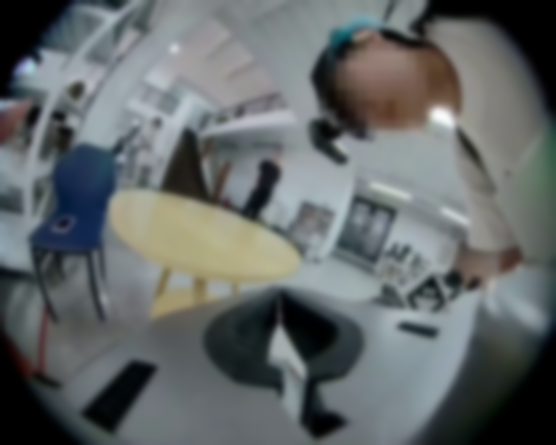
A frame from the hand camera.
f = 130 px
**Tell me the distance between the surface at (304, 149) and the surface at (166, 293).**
14.1 feet.

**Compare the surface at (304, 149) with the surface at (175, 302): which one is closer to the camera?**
The surface at (175, 302).

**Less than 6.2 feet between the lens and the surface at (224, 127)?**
No.

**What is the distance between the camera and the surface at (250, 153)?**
15.3 feet.

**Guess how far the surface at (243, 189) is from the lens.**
15.4 feet.

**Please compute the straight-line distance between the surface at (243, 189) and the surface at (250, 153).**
4.7 feet.

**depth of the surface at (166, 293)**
1.5 feet.

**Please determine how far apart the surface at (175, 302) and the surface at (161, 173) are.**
9.9 feet.

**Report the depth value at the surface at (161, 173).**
7.2 feet.

